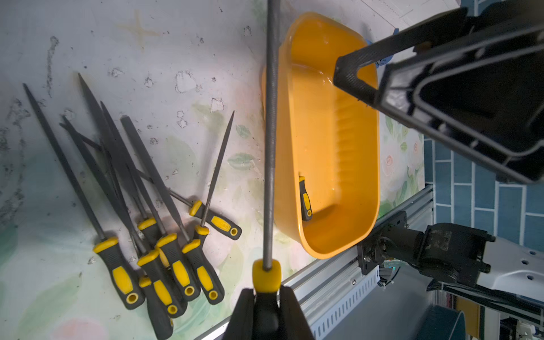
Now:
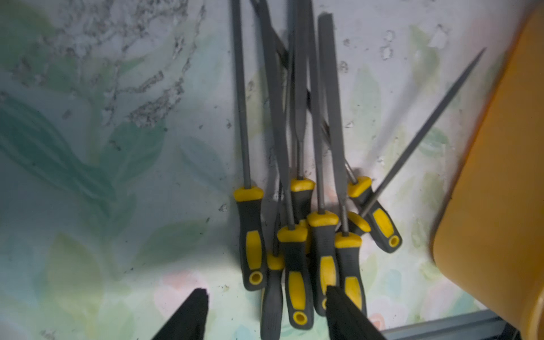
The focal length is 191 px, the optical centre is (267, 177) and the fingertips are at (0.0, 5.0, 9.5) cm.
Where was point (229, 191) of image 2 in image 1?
[91, 247]
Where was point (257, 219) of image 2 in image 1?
[119, 258]
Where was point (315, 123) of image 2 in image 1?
[142, 182]
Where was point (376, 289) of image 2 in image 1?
[248, 265]
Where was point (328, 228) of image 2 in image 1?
[170, 244]
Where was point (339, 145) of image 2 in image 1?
[165, 190]
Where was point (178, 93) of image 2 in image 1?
[20, 198]
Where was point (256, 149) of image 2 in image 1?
[104, 212]
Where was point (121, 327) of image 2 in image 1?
out of view
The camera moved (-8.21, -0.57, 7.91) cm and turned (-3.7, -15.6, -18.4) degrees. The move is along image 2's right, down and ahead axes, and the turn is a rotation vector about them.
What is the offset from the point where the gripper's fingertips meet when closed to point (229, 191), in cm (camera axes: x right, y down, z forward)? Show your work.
Same point in image 1: (91, 247)
Lens distortion: small
Without the rotation = (91, 247) rotated by (3.7, 15.6, 18.4) degrees = (162, 182)
Shift in x = 162 − 229 = -67 px
Pixels from centre = 162 − 267 = -105 px
Depth = (focal length × move right − pixels from centre × move ahead) ÷ shift = (191 × (-8.21) − (-105) × 7.91) ÷ (-67) = (-1568.11 − (-830.55)) ÷ (-67) = -737.56 ÷ (-67) = 11.0 cm
Right of the camera = (x − centre x) × depth ÷ focal length = (229 − 267) × 11.0 ÷ 191 = -2.2 cm
Down from the camera = (y − centre y) × depth ÷ focal length = (191 − 177) × 11.0 ÷ 191 = 0.8 cm
Offset = (right, down, depth) − fingertips = (-2.2, 0.8, 11.0) − (0.0, 5.0, 9.5) = (-2.2, -4.2, 1.5) cm
Between the fingers? no
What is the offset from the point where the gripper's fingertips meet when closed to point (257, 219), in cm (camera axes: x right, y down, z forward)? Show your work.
Same point in image 1: (119, 258)
Lens distortion: small
Without the rotation = (119, 258) rotated by (3.7, 15.6, 18.4) degrees = (178, 198)
Shift in x = 178 − 257 = -79 px
Pixels from centre = 178 − 267 = -89 px
Depth = (focal length × move right − pixels from centre × move ahead) ÷ shift = (191 × (-8.21) − (-89) × 7.91) ÷ (-79) = (-1568.11 − (-703.99)) ÷ (-79) = -864.12 ÷ (-79) = 10.9 cm
Right of the camera = (x − centre x) × depth ÷ focal length = (257 − 267) × 10.9 ÷ 191 = -0.6 cm
Down from the camera = (y − centre y) × depth ÷ focal length = (219 − 177) × 10.9 ÷ 191 = 2.4 cm
Offset = (right, down, depth) − fingertips = (-0.6, 2.4, 10.9) − (0.0, 5.0, 9.5) = (-0.6, -2.6, 1.4) cm
Between the fingers? no
